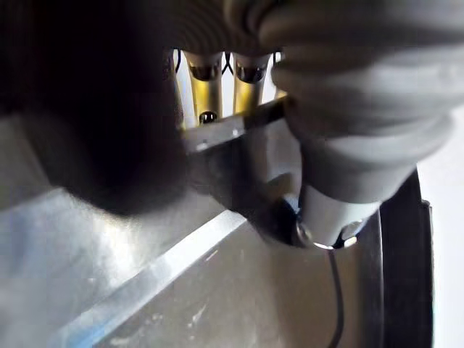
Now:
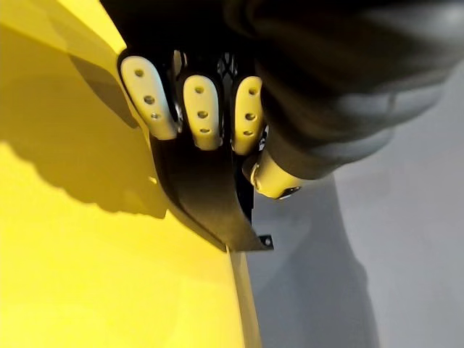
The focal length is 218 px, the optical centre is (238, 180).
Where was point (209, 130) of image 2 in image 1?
moved
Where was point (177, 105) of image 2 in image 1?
moved
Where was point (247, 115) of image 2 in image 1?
moved
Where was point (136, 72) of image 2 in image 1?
moved
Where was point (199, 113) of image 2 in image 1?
moved
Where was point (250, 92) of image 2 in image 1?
moved
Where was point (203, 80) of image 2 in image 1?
moved
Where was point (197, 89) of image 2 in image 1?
moved
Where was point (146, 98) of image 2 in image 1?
moved
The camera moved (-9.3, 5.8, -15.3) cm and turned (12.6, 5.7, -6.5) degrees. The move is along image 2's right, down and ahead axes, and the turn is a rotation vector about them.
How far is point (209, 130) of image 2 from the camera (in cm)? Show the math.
Same point in image 1: it moved, so can't triangulate
Estimated depth: about 9.2 cm
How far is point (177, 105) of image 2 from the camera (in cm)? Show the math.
Same point in image 1: it moved, so can't triangulate
Estimated depth: about 8.8 cm
